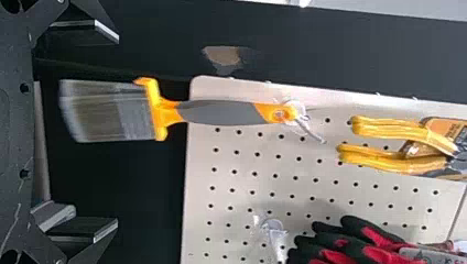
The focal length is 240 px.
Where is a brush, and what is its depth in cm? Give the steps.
Location: (113, 111)
Endpoints: (63, 111), (294, 107)
Apparent size = sqrt((294 - 63)^2 + (111 - 107)^2) = 231 px
Physical size: about 21.5 cm
Depth = focal length * physical size / apparent size = 240 * 21.5 / 231 = 22.3 cm
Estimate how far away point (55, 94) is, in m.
0.371
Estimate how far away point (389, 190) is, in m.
0.341
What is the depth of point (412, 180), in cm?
33.8
